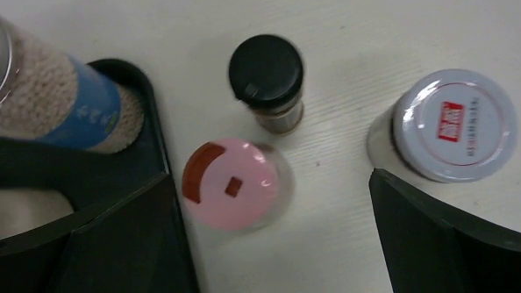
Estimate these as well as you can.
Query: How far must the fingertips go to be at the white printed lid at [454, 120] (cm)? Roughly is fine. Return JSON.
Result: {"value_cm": 10}
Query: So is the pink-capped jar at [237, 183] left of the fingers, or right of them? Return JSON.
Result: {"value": "left"}
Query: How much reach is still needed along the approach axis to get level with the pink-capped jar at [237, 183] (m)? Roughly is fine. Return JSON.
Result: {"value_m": 0.01}
